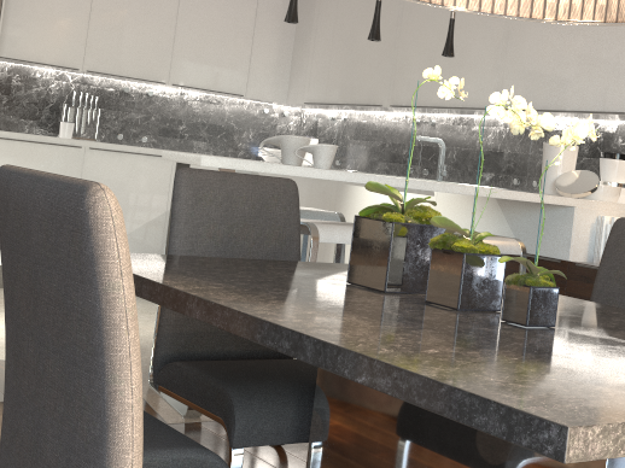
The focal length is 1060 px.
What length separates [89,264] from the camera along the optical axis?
116 centimetres

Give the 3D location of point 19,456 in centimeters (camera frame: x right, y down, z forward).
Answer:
(-34, 26, 140)

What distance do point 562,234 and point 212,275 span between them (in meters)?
3.27

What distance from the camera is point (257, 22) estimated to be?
823 cm

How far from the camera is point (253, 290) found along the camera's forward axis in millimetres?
2095

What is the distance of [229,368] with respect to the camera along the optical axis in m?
2.73

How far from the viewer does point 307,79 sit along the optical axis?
8.20 meters

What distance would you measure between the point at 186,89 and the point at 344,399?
20.2 ft

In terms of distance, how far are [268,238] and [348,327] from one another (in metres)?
1.33

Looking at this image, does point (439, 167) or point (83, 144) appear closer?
point (439, 167)

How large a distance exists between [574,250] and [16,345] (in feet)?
13.5

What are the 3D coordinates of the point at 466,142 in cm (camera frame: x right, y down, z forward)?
(101, -60, 700)

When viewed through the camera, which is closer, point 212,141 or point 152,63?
point 152,63

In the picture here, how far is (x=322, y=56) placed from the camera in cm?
802

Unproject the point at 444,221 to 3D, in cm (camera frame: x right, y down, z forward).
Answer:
(26, -2, 208)

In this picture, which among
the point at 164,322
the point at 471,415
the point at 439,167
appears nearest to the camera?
the point at 471,415

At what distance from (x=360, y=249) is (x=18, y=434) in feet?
3.47

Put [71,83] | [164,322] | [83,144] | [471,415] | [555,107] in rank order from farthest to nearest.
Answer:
1. [71,83]
2. [83,144]
3. [555,107]
4. [164,322]
5. [471,415]

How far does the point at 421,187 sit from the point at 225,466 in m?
2.79

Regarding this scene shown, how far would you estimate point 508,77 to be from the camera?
243 inches

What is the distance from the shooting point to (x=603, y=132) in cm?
592

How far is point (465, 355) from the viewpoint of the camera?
155cm

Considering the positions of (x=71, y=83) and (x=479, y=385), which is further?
(x=71, y=83)
